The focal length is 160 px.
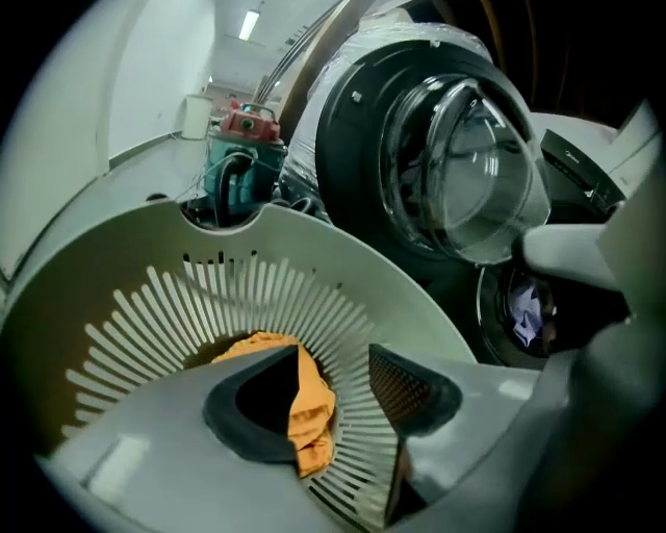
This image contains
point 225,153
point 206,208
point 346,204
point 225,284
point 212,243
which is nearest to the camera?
point 212,243

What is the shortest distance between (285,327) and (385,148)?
0.320 m

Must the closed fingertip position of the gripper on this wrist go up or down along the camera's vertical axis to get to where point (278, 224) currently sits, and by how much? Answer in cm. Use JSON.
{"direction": "up", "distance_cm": 10.3}

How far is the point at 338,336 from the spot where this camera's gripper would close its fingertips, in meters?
0.134

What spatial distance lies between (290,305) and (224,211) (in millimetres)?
303

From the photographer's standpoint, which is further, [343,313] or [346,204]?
[346,204]

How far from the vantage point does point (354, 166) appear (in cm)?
20.0

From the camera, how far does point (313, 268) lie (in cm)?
20.0

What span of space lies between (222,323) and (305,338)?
0.495ft

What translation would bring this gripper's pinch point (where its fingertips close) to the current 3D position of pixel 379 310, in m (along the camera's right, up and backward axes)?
(0.047, 0.002, -0.075)

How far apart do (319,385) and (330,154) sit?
1.216ft

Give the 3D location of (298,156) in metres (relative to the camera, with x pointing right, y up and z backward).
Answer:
(-0.155, 0.477, -0.572)

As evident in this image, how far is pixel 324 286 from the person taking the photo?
212 millimetres

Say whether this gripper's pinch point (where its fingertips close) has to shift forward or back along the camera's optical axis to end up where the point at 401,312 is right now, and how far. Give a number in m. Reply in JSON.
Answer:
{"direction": "forward", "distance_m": 0.054}

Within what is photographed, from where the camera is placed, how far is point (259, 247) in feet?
0.584

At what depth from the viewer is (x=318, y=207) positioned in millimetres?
490

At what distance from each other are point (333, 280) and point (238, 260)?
124mm

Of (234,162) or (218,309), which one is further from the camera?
(234,162)

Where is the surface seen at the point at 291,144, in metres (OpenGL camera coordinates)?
(-0.200, 0.583, -0.604)

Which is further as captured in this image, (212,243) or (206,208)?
(206,208)

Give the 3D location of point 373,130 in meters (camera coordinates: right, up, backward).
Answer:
(0.050, 0.182, -0.163)

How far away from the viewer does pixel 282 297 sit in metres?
0.231

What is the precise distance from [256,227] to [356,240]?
0.367 feet

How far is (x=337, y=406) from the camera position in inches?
9.83

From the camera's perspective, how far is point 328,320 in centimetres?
23.1

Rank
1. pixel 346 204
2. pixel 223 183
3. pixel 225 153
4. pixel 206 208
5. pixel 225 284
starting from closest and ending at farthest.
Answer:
pixel 225 284 → pixel 346 204 → pixel 223 183 → pixel 225 153 → pixel 206 208

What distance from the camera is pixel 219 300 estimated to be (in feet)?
0.679
